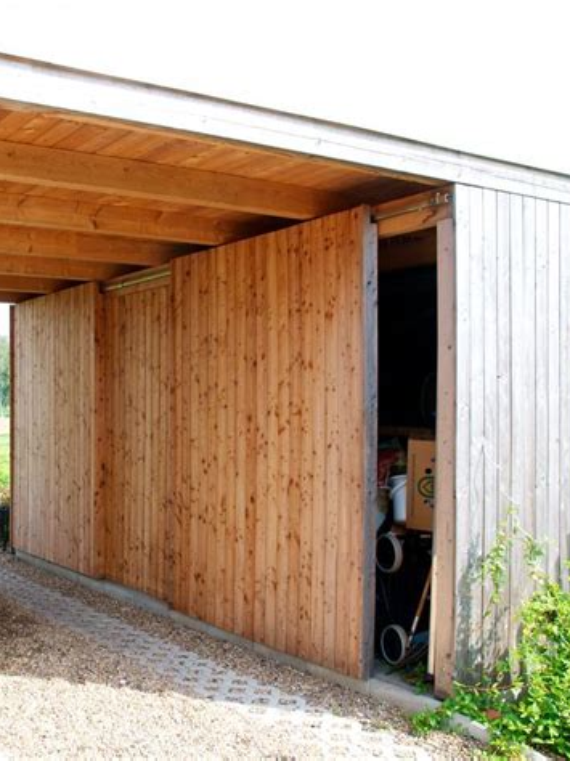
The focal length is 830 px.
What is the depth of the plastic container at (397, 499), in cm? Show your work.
Edge pixels: (398, 474), (398, 523)
Physical span ~ 29.3 cm
Apparent span = 523 - 474 = 49 px
Distance from the camera = focal length * physical span / apparent span = 830 * 29.3 / 49 = 496.3 cm
